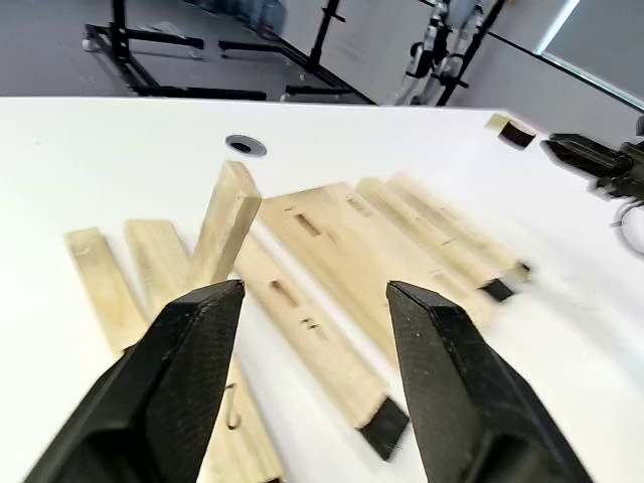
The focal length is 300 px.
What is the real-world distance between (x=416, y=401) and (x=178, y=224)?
0.903ft

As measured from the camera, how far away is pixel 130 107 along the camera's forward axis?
1.285ft

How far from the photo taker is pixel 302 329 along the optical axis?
22.7 cm

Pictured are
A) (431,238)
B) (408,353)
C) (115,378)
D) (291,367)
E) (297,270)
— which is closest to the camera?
(115,378)

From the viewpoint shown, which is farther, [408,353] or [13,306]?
[13,306]

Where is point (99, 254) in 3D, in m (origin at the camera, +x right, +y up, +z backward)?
(-0.164, 0.007, -0.226)

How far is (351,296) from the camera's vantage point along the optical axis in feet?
0.919

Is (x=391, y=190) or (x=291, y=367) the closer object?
(x=291, y=367)

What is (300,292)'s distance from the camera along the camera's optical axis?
0.254 metres

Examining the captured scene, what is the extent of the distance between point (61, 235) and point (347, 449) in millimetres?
265

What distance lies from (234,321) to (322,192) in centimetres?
28.6

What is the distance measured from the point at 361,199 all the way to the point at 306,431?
0.895ft

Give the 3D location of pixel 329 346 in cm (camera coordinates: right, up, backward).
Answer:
(0.6, -6.1, -22.4)

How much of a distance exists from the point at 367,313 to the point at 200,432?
0.704 feet

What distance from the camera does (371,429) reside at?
0.200 metres

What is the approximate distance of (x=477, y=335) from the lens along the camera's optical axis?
66 millimetres

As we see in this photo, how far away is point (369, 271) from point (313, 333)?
99 mm

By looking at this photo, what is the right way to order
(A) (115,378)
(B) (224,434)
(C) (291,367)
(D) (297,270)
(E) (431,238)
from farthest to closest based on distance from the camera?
(E) (431,238) → (D) (297,270) → (C) (291,367) → (B) (224,434) → (A) (115,378)

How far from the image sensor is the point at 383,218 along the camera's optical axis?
1.207 feet

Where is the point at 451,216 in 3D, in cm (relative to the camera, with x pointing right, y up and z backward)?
(18.9, 6.9, -44.6)

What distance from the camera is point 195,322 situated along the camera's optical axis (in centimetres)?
6.8

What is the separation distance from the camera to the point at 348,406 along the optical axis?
201mm

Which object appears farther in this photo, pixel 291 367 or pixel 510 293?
pixel 510 293
